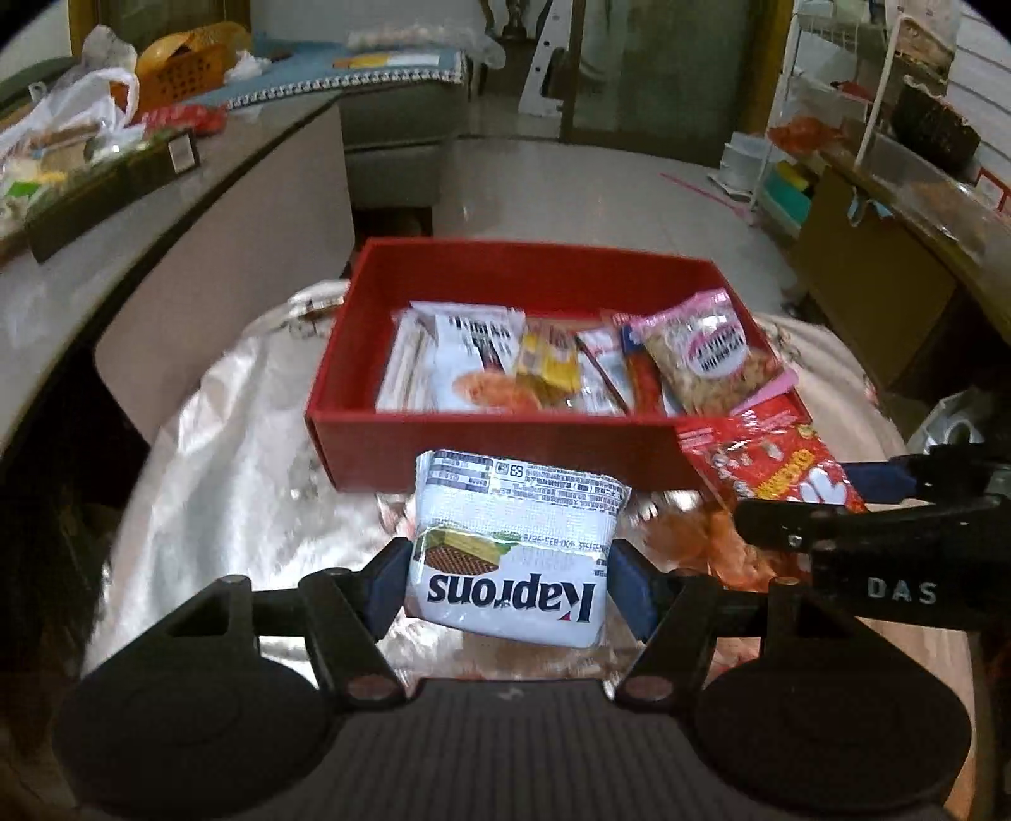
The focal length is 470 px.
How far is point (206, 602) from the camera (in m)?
0.07
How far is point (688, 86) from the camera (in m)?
1.35
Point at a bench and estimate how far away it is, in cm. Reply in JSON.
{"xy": [241, 506], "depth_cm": 25.4}
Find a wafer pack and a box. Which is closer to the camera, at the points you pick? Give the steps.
Wafer pack: pixel (515, 550), depth: about 14.0 cm
Box: pixel (506, 443), depth: about 23.6 cm
Depths: 14.0 < 23.6
Closer to the camera: wafer pack
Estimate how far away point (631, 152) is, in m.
1.56
